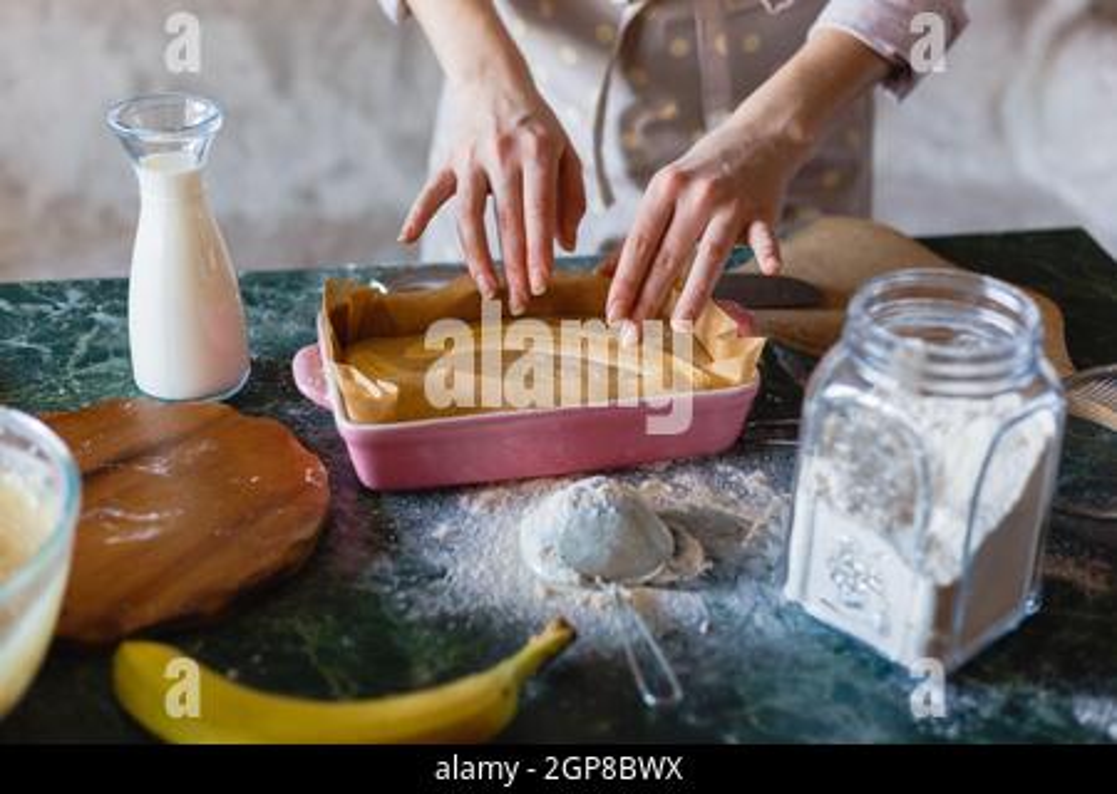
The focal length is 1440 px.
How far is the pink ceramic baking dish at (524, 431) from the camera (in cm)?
98.2
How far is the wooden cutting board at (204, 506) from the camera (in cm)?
94.0
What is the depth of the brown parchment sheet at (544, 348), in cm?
104.9
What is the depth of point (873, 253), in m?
1.27
